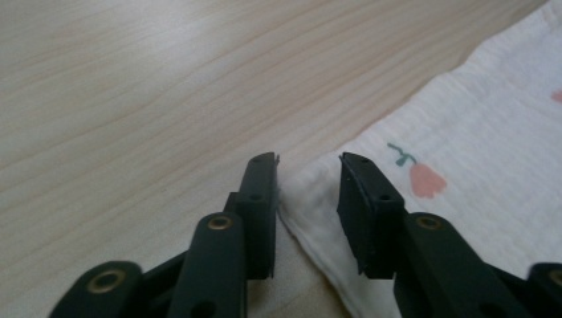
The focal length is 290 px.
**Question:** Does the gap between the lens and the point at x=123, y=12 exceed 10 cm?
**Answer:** yes

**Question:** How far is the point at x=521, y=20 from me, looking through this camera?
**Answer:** That's 18.9 cm.

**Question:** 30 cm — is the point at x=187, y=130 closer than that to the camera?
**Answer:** yes

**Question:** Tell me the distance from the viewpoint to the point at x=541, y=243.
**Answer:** Roughly 10.7 cm from the viewpoint.

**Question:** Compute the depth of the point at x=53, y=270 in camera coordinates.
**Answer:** 9.5 cm or so.

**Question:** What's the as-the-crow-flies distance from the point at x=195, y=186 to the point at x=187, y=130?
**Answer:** The distance is about 2.7 cm.

